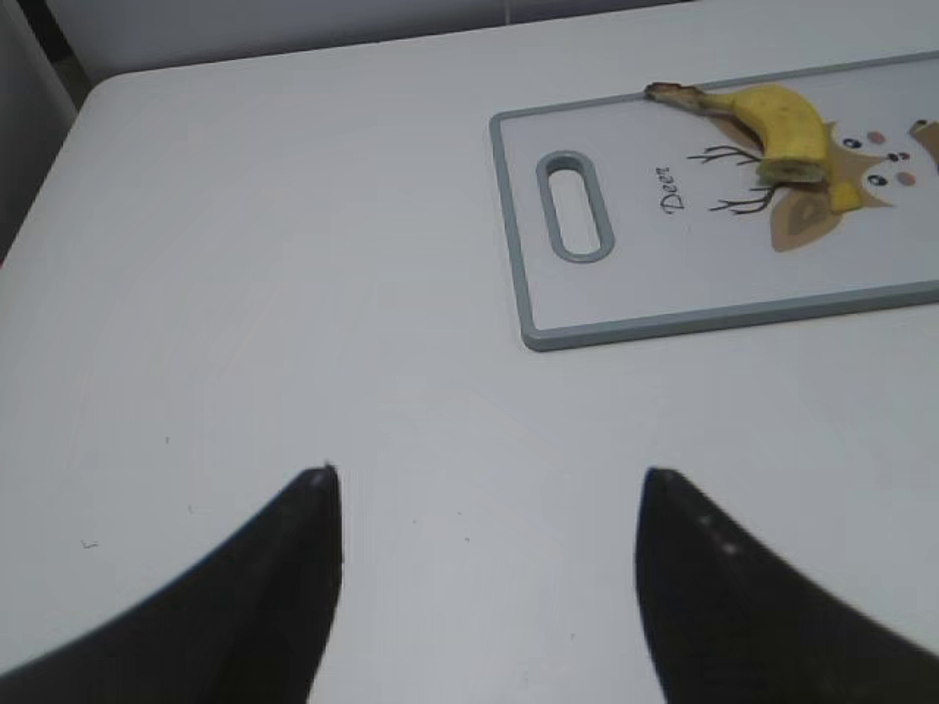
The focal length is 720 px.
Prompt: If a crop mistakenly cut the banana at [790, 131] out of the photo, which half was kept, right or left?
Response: left

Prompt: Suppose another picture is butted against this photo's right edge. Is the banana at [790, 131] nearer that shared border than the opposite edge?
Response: yes

